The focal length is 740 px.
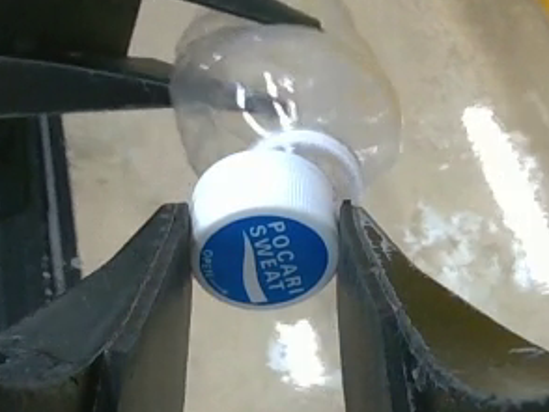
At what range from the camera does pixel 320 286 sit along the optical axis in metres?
0.146

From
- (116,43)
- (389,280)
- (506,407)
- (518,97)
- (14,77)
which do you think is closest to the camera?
(506,407)

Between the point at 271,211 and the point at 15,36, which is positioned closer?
the point at 271,211

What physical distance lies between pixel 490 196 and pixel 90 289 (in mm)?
430

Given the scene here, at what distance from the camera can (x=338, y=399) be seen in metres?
0.486

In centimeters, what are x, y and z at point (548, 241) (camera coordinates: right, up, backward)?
(17.5, -2.2, -47.3)

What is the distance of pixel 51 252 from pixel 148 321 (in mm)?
540

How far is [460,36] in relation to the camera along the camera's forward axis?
546 millimetres

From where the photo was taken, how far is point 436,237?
19.69 inches

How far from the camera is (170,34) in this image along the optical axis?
649 millimetres

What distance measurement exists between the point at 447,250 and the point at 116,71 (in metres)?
0.300

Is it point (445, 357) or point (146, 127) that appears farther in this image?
point (146, 127)

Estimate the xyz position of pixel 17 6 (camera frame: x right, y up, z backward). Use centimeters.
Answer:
(-8.7, 6.7, -24.2)

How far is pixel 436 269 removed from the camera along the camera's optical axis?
492mm

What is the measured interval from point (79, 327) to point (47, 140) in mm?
597

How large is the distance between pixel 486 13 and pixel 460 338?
1.670 ft

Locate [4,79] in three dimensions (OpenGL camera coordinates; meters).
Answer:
(-0.086, 0.041, -0.231)

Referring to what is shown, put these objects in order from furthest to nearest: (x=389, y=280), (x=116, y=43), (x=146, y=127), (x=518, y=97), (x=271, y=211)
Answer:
1. (x=146, y=127)
2. (x=518, y=97)
3. (x=116, y=43)
4. (x=271, y=211)
5. (x=389, y=280)

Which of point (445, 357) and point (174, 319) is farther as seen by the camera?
point (174, 319)

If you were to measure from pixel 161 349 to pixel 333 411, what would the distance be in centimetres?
39.9

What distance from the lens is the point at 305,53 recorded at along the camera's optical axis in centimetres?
24.3

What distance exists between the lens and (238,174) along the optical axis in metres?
0.140

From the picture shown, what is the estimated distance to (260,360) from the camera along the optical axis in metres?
0.514
